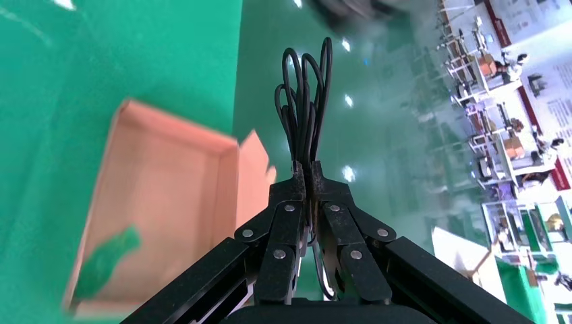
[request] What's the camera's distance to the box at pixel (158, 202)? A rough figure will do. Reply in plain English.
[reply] The depth is 0.37m.
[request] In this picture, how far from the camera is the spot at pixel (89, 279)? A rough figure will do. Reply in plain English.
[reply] Looks like 0.30m.
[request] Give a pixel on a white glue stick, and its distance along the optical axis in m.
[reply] I don't see any white glue stick in this image.
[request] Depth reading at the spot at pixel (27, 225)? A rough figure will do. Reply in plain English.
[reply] Looks like 0.28m.
